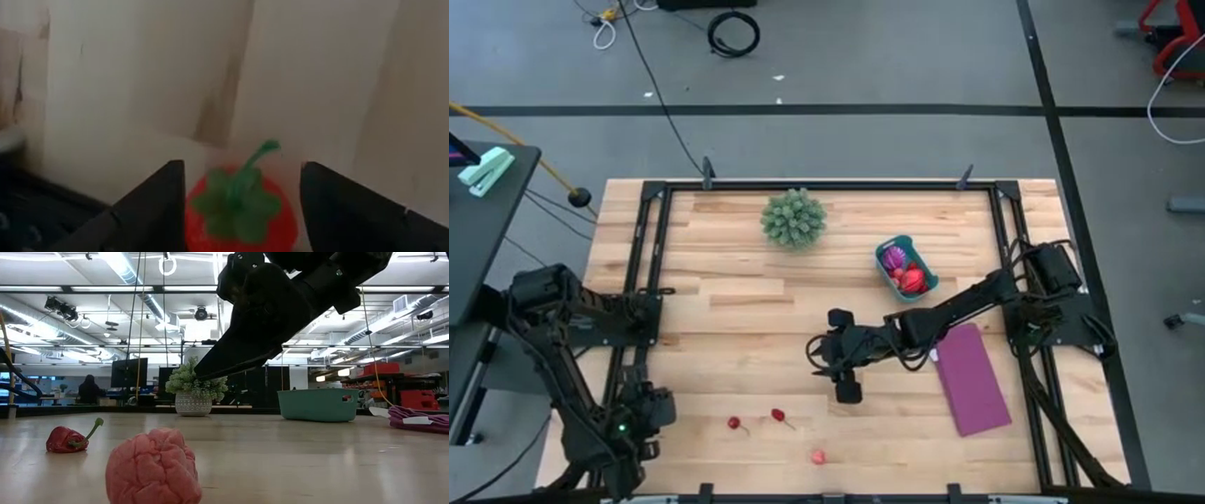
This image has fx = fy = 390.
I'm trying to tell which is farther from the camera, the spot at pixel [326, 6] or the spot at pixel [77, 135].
The spot at pixel [77, 135]
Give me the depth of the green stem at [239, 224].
13.6 centimetres
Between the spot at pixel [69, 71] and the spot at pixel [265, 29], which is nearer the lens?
The spot at pixel [265, 29]
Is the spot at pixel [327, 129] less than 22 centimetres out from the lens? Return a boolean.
True
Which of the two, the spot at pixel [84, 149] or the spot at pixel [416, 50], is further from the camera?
The spot at pixel [84, 149]
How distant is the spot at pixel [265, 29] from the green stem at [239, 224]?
6.9 centimetres
